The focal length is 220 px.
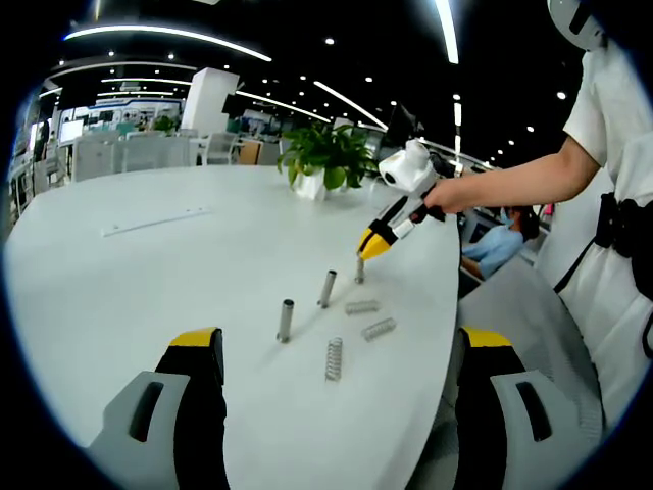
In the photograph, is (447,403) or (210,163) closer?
(447,403)

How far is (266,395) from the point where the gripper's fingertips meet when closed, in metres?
0.116

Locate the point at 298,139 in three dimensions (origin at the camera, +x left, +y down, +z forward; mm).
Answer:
(144, -383, 753)

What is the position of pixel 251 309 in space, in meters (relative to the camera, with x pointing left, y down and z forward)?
(0.108, 0.088, 0.250)

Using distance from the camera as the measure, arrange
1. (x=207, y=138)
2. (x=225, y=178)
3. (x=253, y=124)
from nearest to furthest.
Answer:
(x=225, y=178) → (x=207, y=138) → (x=253, y=124)

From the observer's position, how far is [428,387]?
199mm

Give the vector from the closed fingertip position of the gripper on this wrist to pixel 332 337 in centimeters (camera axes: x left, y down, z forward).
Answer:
(0.9, 6.1, 13.4)

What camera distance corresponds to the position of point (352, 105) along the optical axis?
4.889 m

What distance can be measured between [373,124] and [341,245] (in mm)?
5763

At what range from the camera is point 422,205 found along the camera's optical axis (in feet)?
1.054

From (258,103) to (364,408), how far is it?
681.3 centimetres

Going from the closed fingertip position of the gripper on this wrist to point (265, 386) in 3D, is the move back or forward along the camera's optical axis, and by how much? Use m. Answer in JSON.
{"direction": "forward", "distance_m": 0.049}

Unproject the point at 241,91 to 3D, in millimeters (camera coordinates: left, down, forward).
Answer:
(2678, -4188, 4609)

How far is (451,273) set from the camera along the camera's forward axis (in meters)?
0.535

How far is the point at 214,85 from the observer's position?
3531 mm

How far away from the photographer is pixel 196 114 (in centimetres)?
358.6

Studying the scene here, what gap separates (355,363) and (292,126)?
632.8 centimetres

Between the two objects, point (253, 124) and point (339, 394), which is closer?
point (339, 394)

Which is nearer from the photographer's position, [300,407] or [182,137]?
[300,407]

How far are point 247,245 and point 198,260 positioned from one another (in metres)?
0.107

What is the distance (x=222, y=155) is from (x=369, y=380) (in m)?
3.165

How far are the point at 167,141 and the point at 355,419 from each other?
1.217 meters

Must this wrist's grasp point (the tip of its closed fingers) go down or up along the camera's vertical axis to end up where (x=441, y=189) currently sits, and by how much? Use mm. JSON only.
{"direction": "up", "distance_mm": 140}

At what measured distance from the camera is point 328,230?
0.562m

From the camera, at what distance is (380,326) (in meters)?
0.280

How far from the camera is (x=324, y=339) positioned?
24.3 centimetres

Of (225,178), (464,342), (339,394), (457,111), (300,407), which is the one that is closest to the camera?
(464,342)
